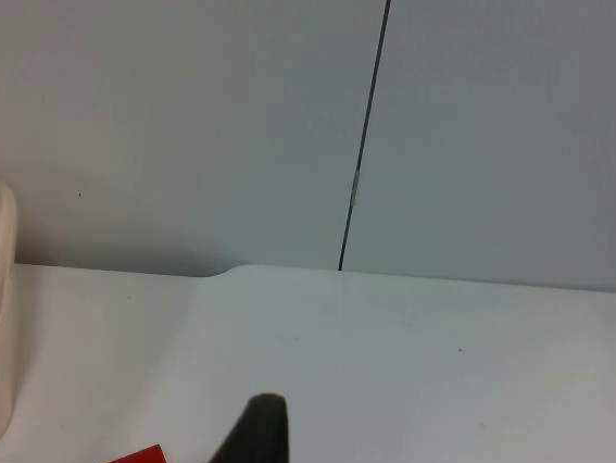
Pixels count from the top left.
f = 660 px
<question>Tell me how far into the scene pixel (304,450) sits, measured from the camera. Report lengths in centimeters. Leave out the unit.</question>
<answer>58.7</answer>
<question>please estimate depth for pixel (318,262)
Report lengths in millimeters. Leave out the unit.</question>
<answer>778</answer>
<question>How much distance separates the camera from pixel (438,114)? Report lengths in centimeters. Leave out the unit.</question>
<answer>63.3</answer>
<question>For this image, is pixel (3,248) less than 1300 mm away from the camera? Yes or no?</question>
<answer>Yes.</answer>
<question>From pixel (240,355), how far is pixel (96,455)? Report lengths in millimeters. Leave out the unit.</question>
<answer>166</answer>
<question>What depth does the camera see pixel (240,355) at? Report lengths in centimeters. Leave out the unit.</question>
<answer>66.8</answer>
